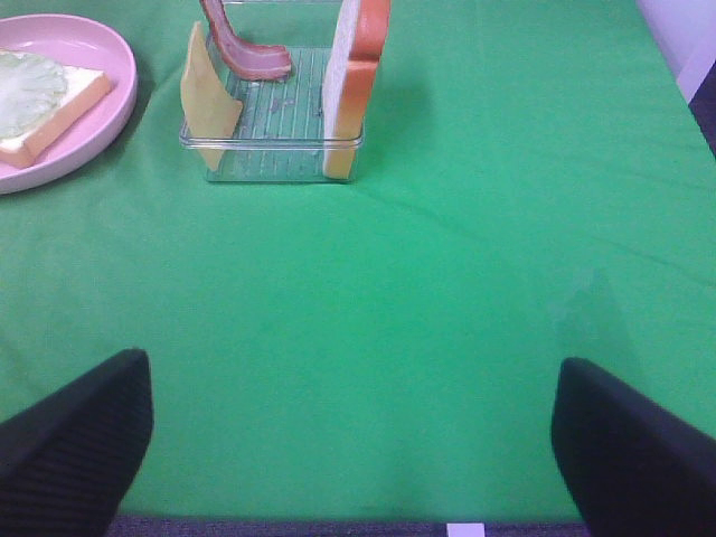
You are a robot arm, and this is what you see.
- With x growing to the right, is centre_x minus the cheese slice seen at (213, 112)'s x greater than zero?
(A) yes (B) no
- A
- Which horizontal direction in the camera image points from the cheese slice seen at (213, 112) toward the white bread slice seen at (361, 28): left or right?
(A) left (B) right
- B
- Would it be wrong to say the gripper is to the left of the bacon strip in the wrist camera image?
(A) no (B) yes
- B
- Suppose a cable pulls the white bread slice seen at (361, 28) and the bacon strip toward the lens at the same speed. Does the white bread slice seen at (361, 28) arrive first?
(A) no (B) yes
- B
